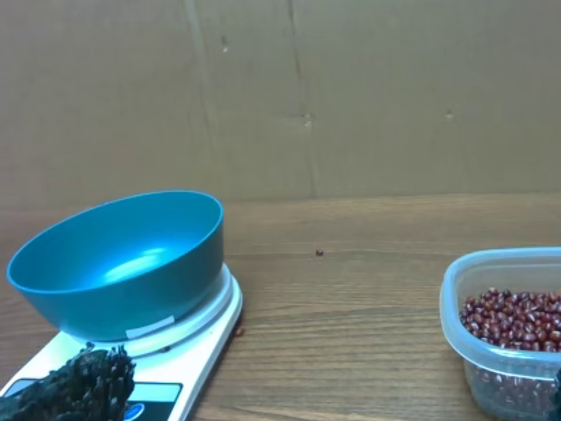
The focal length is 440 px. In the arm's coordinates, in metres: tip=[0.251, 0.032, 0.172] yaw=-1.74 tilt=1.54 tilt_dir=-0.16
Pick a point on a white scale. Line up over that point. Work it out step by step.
White scale: at (174, 353)
Going straight down, the gripper lands: below the picture
Error right in the picture ≈ -0.153 m
Error up in the picture ≈ 0.190 m
Picture right, in the arm's axes = (cos(yaw), sin(yaw)) = (cos(-1.74), sin(-1.74)) = (-0.168, -0.986)
Picture up, in the arm's axes = (-sin(yaw), cos(yaw)) = (0.986, -0.168)
Move = error right · picture right + error up · picture up = -0.153 · (-0.168, -0.986) + 0.190 · (0.986, -0.168) = (0.213, 0.119) m
Target = tip + move = (0.251, 0.032) + (0.213, 0.119) = (0.464, 0.151) m
Length of the move = √(0.213² + 0.119²) = 0.244 m
Lined up to begin with (within 0.02 m)? 0.244 ≥ 0.02, so no
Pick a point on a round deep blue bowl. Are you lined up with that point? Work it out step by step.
Round deep blue bowl: at (108, 248)
Going straight down, the gripper lands: below the picture
Error right in the picture ≈ -0.248 m
Error up in the picture ≈ 0.296 m
Picture right, in the arm's axes = (cos(yaw), sin(yaw)) = (cos(-1.74), sin(-1.74)) = (-0.168, -0.986)
Picture up, in the arm's axes = (-sin(yaw), cos(yaw)) = (0.986, -0.168)
Move = error right · picture right + error up · picture up = -0.248 · (-0.168, -0.986) + 0.296 · (0.986, -0.168) = (0.334, 0.195) m
Target = tip + move = (0.251, 0.032) + (0.334, 0.195) = (0.585, 0.227) m
Length of the move = √(0.334² + 0.195²) = 0.387 m
Lined up (within 0.02 m)? 0.387 ≥ 0.02, so no
